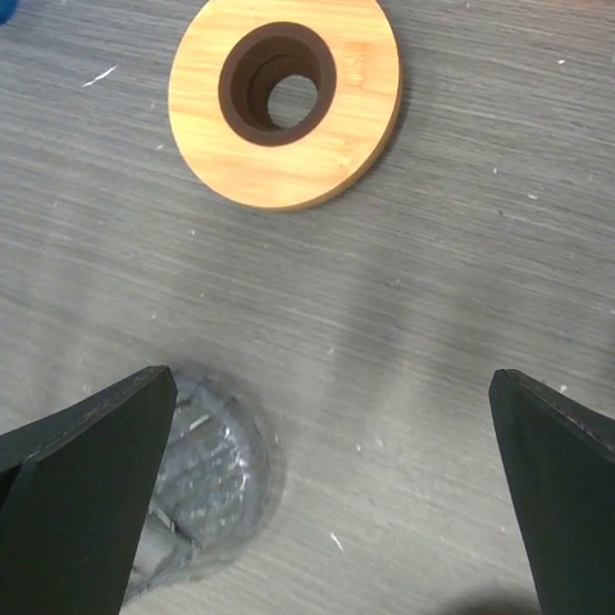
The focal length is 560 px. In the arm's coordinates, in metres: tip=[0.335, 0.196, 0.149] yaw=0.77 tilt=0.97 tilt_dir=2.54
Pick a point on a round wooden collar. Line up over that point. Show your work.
Round wooden collar: at (276, 167)
Where the gripper would land: (405, 368)
Error right in the image ~ -0.057 m
Error up in the image ~ 0.097 m
Image right, in the arm's axes = (cos(yaw), sin(yaw)) = (cos(0.77), sin(0.77)) = (0.718, 0.696)
Image up, in the arm's axes = (-sin(yaw), cos(yaw)) = (-0.696, 0.718)
Move = error right * image right + error up * image up = -0.057 * (0.718, 0.696) + 0.097 * (-0.696, 0.718) = (-0.108, 0.030) m
Target = tip + move = (0.335, 0.196) + (-0.108, 0.030) = (0.227, 0.226) m
Distance to move = sqrt((-0.108)**2 + 0.030**2) = 0.112 m
Lined up before the move (within 0.02 m)? 0.112 >= 0.02, so no
